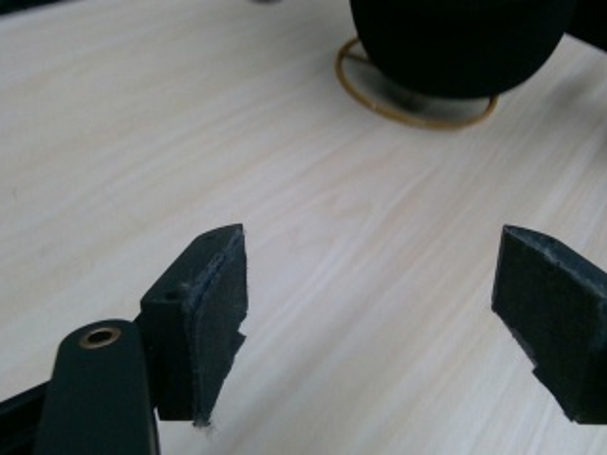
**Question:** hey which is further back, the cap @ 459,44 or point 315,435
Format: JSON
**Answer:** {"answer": "cap @ 459,44"}

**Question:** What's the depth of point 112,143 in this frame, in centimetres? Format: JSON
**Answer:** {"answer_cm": 30.7}

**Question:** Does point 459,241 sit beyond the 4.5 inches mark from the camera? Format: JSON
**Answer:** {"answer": true}

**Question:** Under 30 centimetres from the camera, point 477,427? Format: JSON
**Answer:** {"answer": true}

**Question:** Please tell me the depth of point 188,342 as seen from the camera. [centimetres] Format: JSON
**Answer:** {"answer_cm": 7.0}

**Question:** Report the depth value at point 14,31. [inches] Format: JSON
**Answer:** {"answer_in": 15.1}

